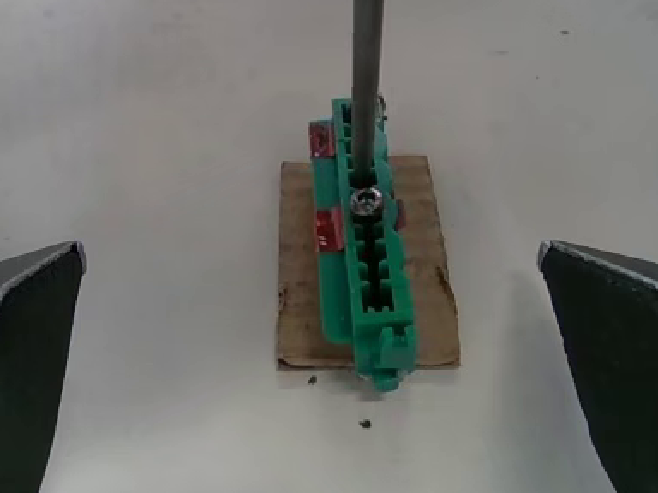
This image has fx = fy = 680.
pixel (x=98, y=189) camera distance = 11.9cm.
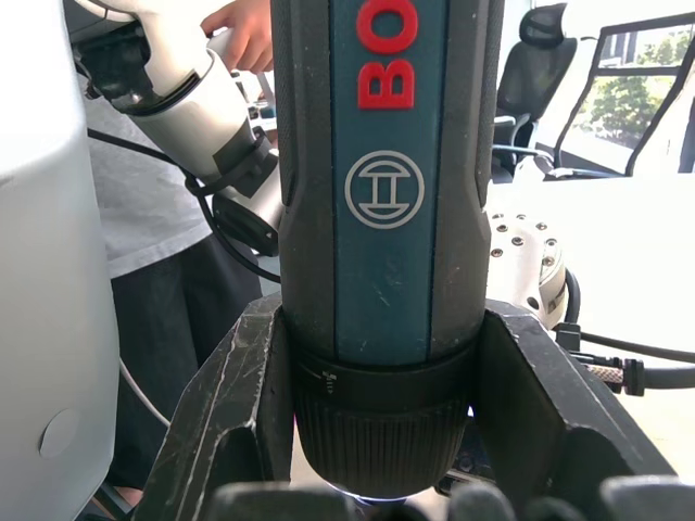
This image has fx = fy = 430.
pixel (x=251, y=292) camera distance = 68.0cm.
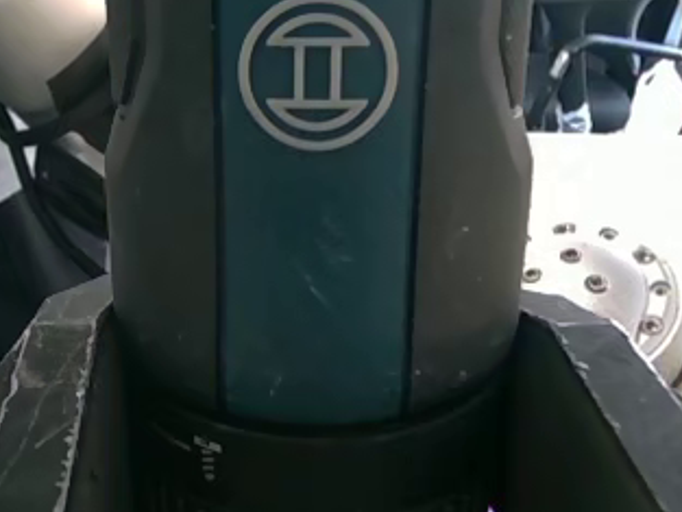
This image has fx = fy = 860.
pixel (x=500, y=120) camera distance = 6.8cm.
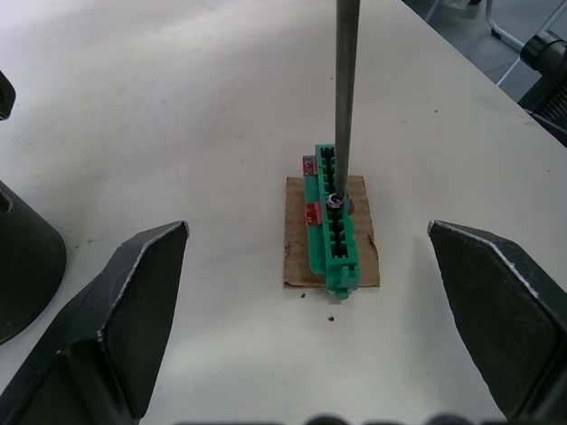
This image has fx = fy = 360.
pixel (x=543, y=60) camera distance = 43.6cm.
